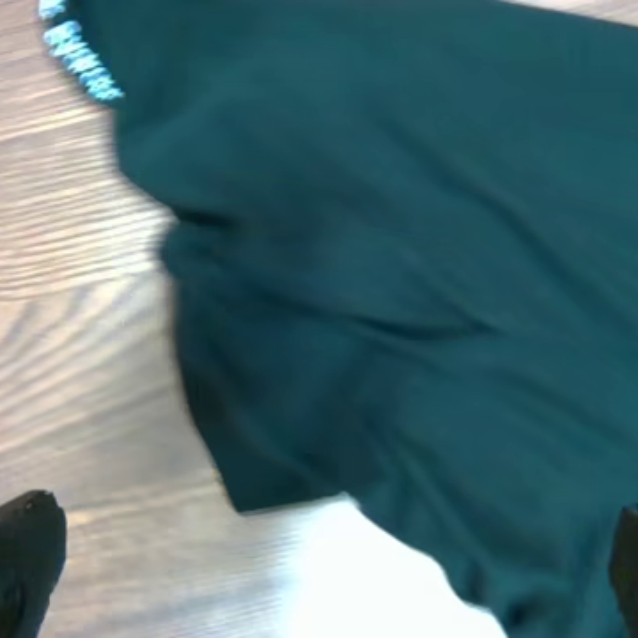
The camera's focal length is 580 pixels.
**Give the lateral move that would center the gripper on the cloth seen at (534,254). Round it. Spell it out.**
four inches right

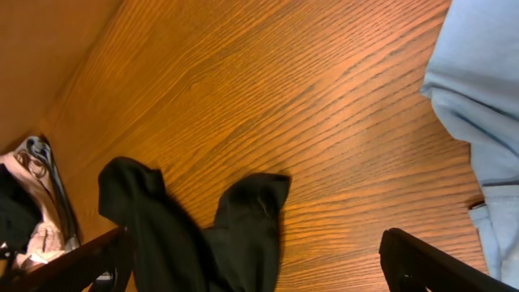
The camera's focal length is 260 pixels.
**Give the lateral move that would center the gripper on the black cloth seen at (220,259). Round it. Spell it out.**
two inches left

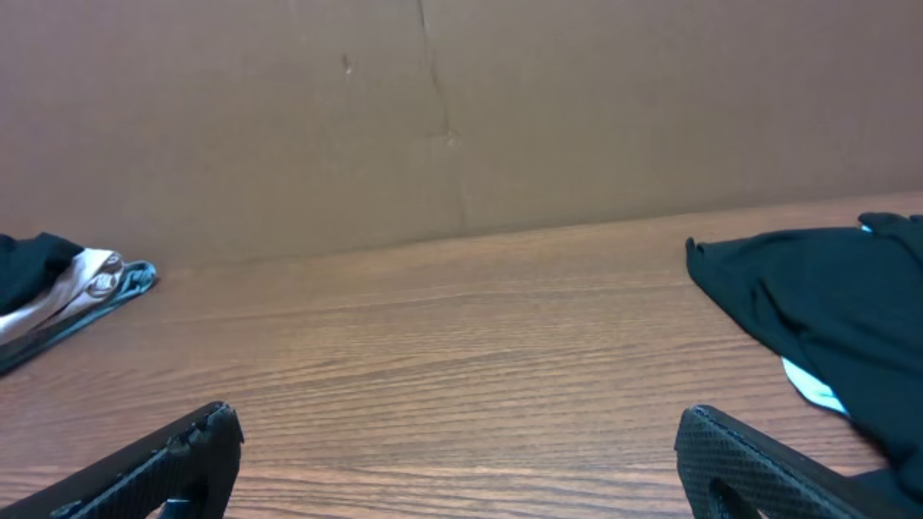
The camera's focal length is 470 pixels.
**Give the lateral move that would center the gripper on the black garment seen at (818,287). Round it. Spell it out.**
eleven inches right

